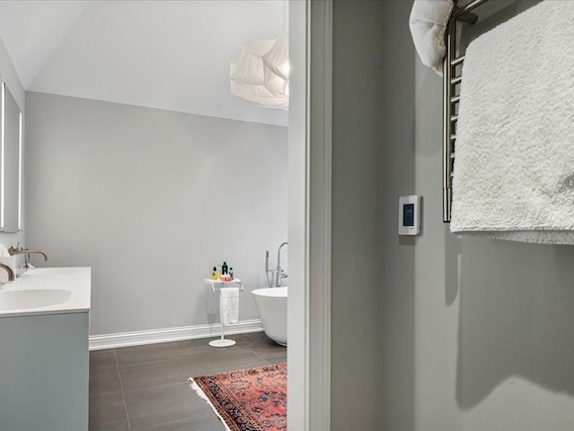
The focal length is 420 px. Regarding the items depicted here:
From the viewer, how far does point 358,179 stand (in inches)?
51.3

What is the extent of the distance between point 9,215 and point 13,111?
74 centimetres

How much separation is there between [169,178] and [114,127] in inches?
26.0

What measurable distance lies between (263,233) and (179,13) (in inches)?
87.4

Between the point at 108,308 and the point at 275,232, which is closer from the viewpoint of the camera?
the point at 108,308

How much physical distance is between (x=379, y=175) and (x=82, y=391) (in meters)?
1.56

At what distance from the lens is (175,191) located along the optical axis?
13.1 ft

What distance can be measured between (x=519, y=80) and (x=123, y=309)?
3708 millimetres

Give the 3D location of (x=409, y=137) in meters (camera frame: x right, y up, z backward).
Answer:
(0.36, 0.23, -1.24)

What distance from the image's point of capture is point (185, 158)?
4.03 metres

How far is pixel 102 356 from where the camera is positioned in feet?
11.4

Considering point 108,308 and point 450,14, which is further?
point 108,308

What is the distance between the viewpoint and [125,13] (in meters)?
3.16

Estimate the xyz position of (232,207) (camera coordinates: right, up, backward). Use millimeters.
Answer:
(-559, 83, -4265)

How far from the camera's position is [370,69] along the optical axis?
1337mm

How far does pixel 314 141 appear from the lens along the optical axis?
1.23 metres

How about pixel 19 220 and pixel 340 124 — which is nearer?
pixel 340 124

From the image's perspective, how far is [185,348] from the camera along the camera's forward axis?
373 cm

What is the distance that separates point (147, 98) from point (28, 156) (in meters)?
1.12

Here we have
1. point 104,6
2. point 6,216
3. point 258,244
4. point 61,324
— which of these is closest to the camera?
point 61,324

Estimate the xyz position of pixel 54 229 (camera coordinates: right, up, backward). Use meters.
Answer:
(-1.98, -0.12, -3.52)

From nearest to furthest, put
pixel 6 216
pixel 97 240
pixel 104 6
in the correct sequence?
pixel 6 216, pixel 104 6, pixel 97 240

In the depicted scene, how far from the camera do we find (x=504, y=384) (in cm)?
98
